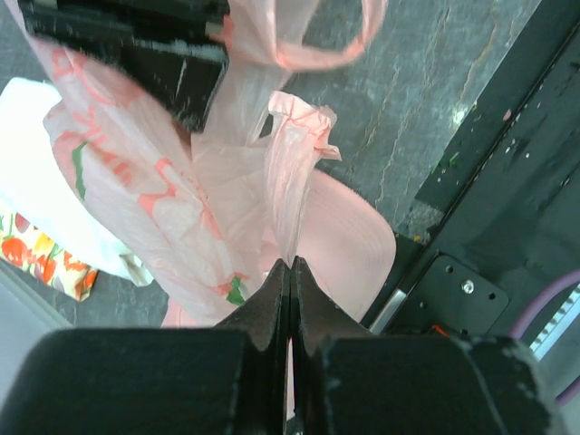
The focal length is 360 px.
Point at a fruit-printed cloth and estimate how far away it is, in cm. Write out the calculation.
Location: (27, 248)
Opposite edges: (29, 272), (50, 239)
Size in pixels = sqrt((50 - 29)^2 + (272 - 239)^2) = 39 px
True size ≈ 4.9 cm
Distance from the camera = focal length * true size / size in pixels = 360 * 4.9 / 39 = 45.2 cm
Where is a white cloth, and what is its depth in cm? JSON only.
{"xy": [34, 189], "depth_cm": 40.5}
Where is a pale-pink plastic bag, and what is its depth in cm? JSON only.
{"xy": [192, 210], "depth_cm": 19.3}
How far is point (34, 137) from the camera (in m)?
0.39
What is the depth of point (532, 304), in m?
0.30
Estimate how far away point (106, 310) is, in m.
0.44
